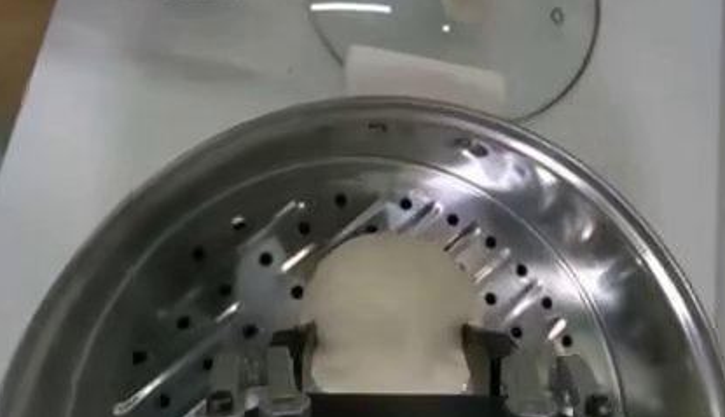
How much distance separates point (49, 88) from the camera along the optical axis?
1.404 feet

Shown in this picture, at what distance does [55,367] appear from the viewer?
0.715 feet

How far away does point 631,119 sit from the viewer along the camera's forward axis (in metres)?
0.532

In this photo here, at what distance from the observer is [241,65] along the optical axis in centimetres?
46.2

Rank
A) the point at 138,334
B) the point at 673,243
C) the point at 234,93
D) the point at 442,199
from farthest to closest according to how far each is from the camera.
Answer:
the point at 673,243, the point at 234,93, the point at 442,199, the point at 138,334

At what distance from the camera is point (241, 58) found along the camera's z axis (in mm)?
464

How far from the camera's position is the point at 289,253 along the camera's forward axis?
291 millimetres

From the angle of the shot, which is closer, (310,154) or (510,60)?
(310,154)

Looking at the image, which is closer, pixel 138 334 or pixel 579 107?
pixel 138 334

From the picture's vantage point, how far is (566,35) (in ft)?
1.755

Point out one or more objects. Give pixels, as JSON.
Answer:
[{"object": "steamed baozi", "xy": [381, 314]}]

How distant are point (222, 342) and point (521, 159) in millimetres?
166

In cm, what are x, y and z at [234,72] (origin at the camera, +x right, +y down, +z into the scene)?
(-10.1, -10.8, 46.0)

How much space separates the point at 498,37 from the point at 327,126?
31.7cm

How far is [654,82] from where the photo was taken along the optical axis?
21.52 inches

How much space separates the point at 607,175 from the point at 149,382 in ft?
1.367

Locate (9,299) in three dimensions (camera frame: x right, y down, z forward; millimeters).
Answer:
(-241, 62, 393)

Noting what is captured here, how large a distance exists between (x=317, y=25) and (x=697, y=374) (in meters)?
0.371
